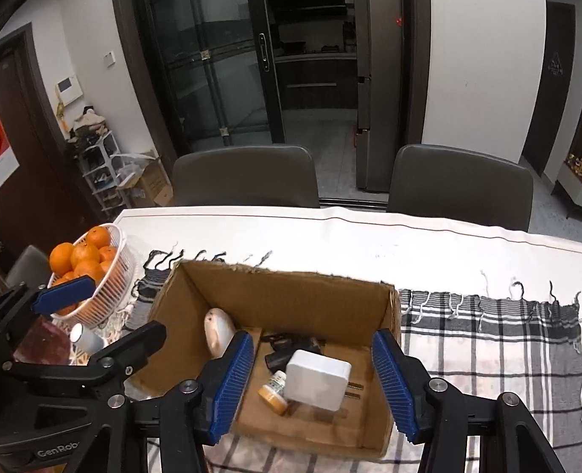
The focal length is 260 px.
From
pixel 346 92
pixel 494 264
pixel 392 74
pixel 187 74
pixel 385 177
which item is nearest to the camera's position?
pixel 494 264

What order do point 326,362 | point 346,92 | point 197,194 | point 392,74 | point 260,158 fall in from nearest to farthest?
point 326,362 < point 260,158 < point 197,194 < point 392,74 < point 346,92

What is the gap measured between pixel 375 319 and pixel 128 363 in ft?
0.750

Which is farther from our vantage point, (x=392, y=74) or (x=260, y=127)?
(x=260, y=127)

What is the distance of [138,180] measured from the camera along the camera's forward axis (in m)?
1.447

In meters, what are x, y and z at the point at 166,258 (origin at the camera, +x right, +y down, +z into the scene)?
(-0.260, 0.040, 0.499)

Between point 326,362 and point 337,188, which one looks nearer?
point 326,362

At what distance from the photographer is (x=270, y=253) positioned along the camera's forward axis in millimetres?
466

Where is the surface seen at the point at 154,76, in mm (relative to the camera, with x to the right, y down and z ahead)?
(-836, -991, 1206)

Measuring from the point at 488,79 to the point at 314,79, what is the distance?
2.311 metres

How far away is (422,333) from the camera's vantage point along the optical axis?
315 millimetres

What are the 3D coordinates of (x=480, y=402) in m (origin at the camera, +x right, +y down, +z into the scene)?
(0.063, 0.054, 0.057)

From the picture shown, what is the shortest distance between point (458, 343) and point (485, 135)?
118.3 centimetres

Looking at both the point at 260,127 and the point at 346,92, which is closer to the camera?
the point at 260,127

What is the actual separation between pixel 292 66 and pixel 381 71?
1947mm

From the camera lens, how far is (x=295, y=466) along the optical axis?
0.717 ft

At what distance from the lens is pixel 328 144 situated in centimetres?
230.9

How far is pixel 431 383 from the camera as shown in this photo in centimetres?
6.7

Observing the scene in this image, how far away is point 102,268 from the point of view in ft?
1.293

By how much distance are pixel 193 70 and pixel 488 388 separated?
5.611 ft

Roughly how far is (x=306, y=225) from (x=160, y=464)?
1.585 ft

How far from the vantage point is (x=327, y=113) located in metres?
2.831

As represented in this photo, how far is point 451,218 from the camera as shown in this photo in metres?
0.499
